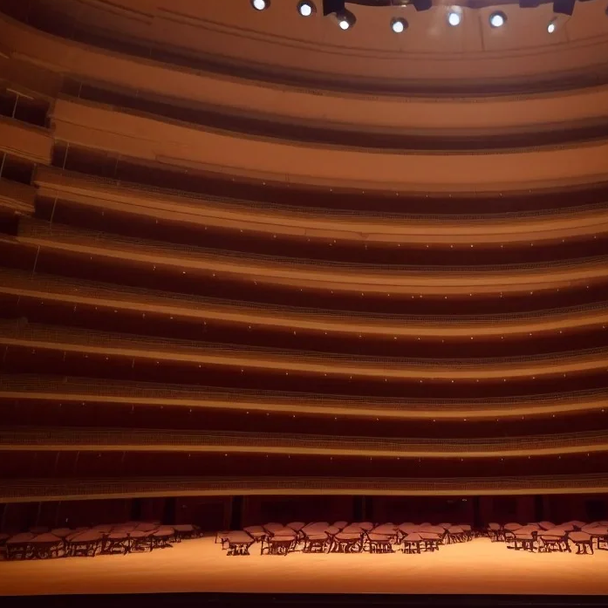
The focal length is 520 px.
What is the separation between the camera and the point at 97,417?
1237 cm

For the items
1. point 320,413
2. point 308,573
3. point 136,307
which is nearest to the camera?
point 308,573

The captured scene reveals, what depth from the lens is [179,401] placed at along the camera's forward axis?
39.4ft

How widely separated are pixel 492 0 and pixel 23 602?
33.0 ft

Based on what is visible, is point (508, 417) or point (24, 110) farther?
point (508, 417)

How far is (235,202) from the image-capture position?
11917mm

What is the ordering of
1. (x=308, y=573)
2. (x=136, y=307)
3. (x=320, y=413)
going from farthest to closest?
(x=320, y=413) > (x=136, y=307) > (x=308, y=573)

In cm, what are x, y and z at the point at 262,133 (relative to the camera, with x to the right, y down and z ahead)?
(-98, -397, 1228)

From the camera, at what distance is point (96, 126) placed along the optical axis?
1086 cm

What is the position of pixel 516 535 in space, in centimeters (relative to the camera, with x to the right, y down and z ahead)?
(489, 532, 1202)

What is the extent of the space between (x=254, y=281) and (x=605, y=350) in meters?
8.80

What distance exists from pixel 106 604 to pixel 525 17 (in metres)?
11.7

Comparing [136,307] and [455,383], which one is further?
[455,383]

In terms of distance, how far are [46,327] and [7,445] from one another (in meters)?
2.54

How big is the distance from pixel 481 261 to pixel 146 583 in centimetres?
1103

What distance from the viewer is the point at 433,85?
12.0 m

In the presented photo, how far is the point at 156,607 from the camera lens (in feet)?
10.1

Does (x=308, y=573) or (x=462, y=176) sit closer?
(x=308, y=573)

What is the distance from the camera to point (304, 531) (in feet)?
39.6

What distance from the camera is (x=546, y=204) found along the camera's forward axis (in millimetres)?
13610

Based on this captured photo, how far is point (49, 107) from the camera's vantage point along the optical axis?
35.6 feet

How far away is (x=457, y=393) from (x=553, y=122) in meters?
7.12

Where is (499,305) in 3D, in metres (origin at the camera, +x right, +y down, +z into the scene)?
(5.32, 0.05, 14.35)
